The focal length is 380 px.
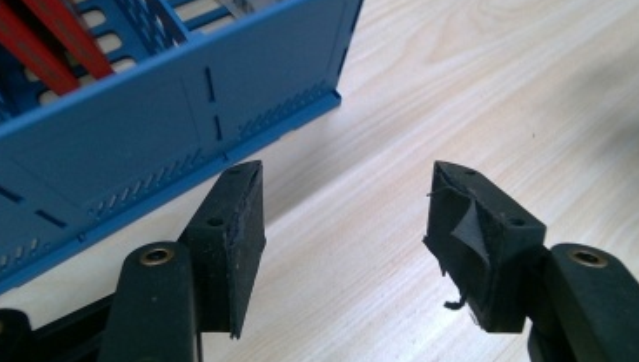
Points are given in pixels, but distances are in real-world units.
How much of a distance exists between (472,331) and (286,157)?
139 mm

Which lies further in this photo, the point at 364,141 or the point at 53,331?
the point at 364,141

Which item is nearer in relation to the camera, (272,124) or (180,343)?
(180,343)

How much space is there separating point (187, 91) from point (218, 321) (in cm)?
10.2

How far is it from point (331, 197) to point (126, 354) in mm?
172

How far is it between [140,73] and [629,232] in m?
0.289

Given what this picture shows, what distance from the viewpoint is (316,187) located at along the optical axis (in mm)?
220

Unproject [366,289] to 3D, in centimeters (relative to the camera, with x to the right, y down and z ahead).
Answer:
(2.5, 5.8, 20.2)

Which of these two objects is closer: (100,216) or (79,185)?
(79,185)

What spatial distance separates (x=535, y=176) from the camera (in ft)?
0.806

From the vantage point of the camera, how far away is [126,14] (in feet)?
0.780

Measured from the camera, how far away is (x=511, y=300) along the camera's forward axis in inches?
3.05

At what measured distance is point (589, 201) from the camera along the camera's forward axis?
244mm

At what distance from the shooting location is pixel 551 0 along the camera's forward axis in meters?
0.317

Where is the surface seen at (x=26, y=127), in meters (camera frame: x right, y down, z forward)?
(-0.091, -0.017, 0.115)

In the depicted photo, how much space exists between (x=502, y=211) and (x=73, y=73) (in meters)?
0.240

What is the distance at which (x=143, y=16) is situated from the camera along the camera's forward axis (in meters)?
0.193

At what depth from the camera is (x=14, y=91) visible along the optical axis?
21.3 cm

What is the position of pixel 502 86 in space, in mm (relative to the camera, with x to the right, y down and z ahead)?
(132, -69, 272)

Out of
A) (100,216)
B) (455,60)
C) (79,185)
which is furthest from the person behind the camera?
(455,60)

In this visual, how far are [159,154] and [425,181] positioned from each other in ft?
0.497

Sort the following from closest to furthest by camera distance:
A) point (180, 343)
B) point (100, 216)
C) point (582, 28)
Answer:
point (180, 343) < point (100, 216) < point (582, 28)

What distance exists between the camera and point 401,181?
0.230 meters
